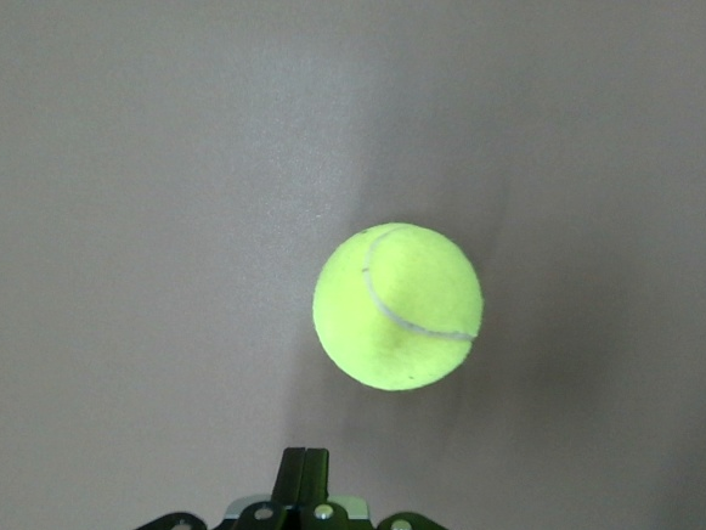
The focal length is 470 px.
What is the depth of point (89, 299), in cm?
23.2
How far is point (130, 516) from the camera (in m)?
0.241
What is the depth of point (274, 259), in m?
0.221
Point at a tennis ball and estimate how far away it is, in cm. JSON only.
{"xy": [396, 306], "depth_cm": 16.2}
